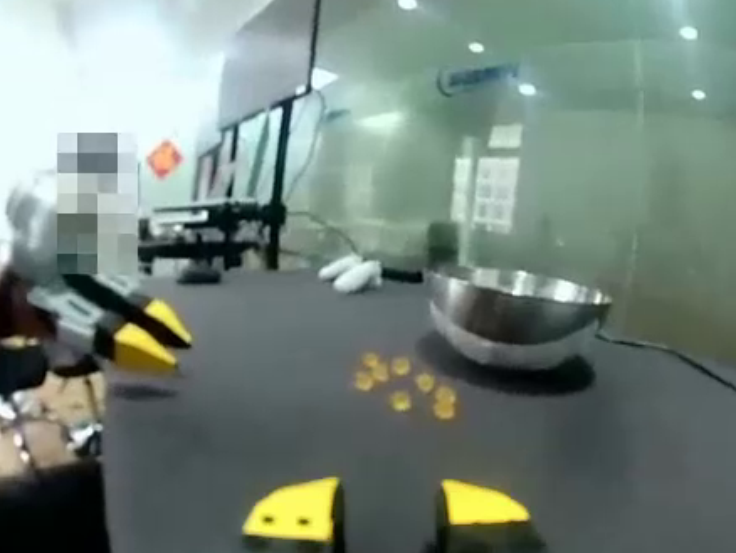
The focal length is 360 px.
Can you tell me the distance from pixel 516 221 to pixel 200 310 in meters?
0.644

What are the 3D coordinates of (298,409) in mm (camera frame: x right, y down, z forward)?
(-52, 95, 241)

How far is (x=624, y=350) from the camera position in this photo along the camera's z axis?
1.384 ft

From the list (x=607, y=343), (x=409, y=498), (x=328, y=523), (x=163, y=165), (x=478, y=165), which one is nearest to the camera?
(x=328, y=523)

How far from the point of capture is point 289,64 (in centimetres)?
74.5

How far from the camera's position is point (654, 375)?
0.325 metres

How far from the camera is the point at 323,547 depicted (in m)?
0.060

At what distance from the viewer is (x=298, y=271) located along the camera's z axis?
905mm

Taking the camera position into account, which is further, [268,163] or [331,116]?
[331,116]

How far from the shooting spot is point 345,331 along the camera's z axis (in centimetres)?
43.6

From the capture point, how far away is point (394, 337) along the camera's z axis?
0.426 metres

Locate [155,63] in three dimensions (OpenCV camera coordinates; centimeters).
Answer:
(-198.8, -205.7, 241.0)

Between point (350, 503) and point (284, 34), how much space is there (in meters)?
0.982

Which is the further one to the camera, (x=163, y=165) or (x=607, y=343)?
(x=163, y=165)

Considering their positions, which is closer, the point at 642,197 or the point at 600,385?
the point at 600,385

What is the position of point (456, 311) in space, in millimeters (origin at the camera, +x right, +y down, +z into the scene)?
(76, 30, 297)

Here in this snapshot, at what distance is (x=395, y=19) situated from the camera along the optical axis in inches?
37.94

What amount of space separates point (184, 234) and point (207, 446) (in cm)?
177.4

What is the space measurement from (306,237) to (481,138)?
0.869 m

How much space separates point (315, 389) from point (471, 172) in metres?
0.700

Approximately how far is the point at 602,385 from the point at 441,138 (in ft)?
2.451

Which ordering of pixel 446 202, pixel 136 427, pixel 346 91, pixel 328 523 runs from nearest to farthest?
pixel 328 523 → pixel 136 427 → pixel 446 202 → pixel 346 91

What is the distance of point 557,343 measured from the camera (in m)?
0.261
